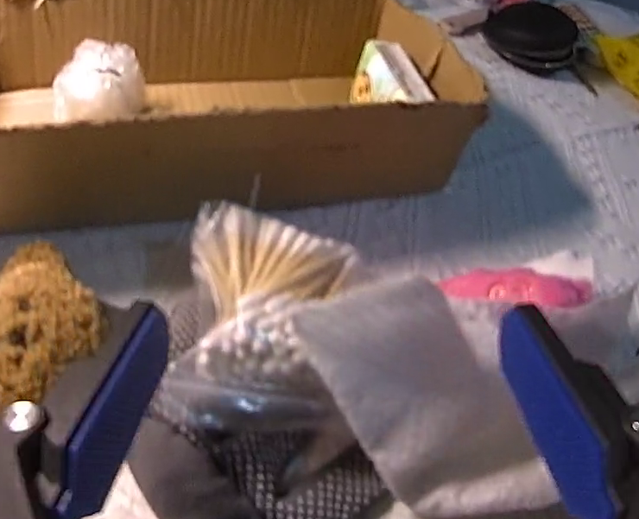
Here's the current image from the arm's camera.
Input: How far is the brown sponge at [15, 334] away from the spot at pixel [502, 1]? Roughly is fine. Reply in plain English.
Output: The actual distance between the brown sponge at [15, 334] and the spot at pixel [502, 1] is close to 20in.
Input: Depth to the white wrapped ball at [99, 79], please. Roughly is fine. Reply in plain English.
Output: The white wrapped ball at [99, 79] has a depth from the camera of 9in.
Input: What distance separates the spot at pixel [595, 229] from the small carton at [389, 74]? Roughly is fine. Reply in plain English.
Output: In the real scene, the spot at pixel [595, 229] and the small carton at [389, 74] are separated by 6in, point to point.
Input: Range to the small carton at [389, 74]? Roughly is fine. Reply in plain English.
Output: Relative to the camera, the small carton at [389, 74] sits at a depth of 10in.
Input: Camera distance of the brown sponge at [15, 334]? Roughly is fine. Reply in plain English.
Output: The brown sponge at [15, 334] is at a depth of 6in.
Input: What's the distance between the cardboard box at [195, 154] and the black case at [532, 32]? Roughly is fine. Reply in plain English.
Output: Taking depth into account, the cardboard box at [195, 154] and the black case at [532, 32] are 13in apart.
